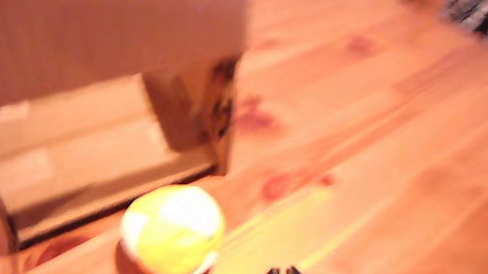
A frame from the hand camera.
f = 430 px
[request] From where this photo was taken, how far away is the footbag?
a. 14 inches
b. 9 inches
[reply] b. 9 inches
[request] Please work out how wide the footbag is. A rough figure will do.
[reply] 2 inches
